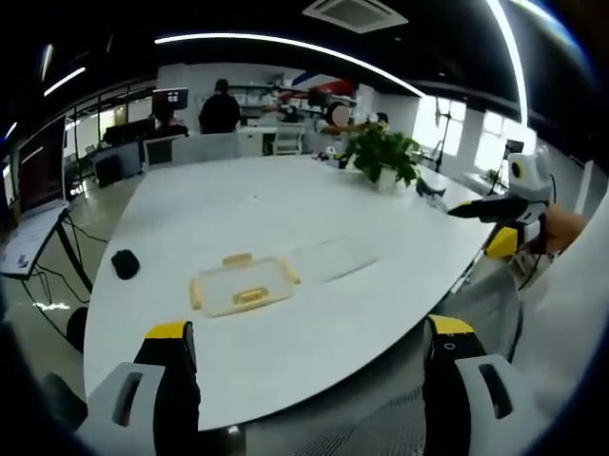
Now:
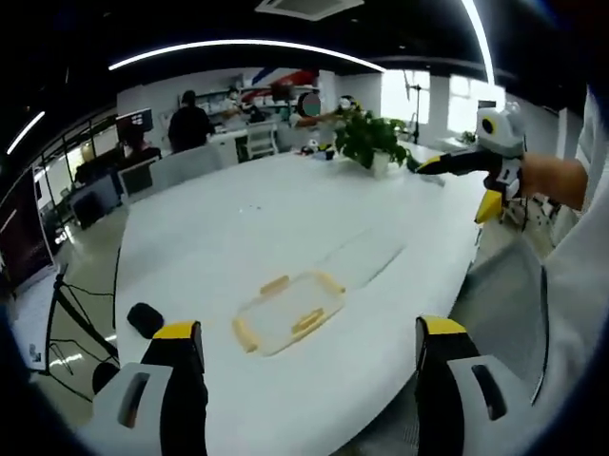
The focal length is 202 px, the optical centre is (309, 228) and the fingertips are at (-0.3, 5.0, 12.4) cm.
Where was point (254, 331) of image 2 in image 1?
[203, 293]
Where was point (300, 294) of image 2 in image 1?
[259, 275]
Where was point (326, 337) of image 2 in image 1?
[269, 316]
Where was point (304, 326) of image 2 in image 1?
[245, 299]
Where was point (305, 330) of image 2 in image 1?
[248, 304]
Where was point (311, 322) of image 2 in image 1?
[254, 298]
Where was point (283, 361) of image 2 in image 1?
[222, 325]
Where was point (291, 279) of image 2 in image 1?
[255, 260]
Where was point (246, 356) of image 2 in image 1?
[192, 312]
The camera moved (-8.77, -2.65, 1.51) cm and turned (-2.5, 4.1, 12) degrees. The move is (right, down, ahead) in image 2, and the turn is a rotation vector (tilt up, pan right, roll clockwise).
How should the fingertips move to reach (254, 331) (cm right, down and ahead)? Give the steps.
Match in image 1: (203, 293)
Lens distortion: too large to triangulate
Depth by eye: about 29.0 cm
Right of the camera: about -9.1 cm
Down from the camera: about 16.8 cm
From the fingertips = (right, down, depth) - fingertips = (-9.1, 16.8, 29.0) - (-0.3, 5.0, 12.4) = (-8.8, 11.8, 16.6) cm
Between the fingers? no
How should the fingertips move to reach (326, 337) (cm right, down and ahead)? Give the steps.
Match in image 1: (269, 316)
Lens distortion: too large to triangulate
Depth by eye: about 28.2 cm
Right of the camera: about 2.7 cm
Down from the camera: about 17.1 cm
From the fingertips = (right, down, depth) - fingertips = (2.7, 17.1, 28.2) - (-0.3, 5.0, 12.4) = (3.0, 12.1, 15.8) cm
Between the fingers? no
